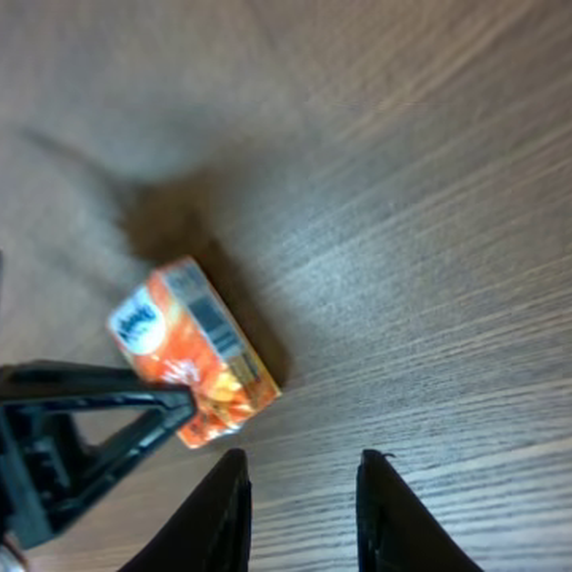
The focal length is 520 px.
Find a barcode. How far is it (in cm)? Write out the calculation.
Location: (218, 331)
Edge pixels: (197, 300), (232, 351)
Size in pixels = sqrt((232 - 197)^2 + (351 - 300)^2) = 62 px
Real size: about 2.7 cm
Depth = focal length * real size / size in pixels = 520 * 2.7 / 62 = 22.6 cm
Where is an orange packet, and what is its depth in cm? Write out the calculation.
Location: (178, 336)
Edge pixels: (144, 285), (239, 428)
Size in pixels = sqrt((239 - 144)^2 + (428 - 285)^2) = 172 px
Real size: about 7.6 cm
Depth = focal length * real size / size in pixels = 520 * 7.6 / 172 = 23.0 cm
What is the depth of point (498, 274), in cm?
16.5
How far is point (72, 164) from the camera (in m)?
0.26
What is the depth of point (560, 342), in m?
0.16
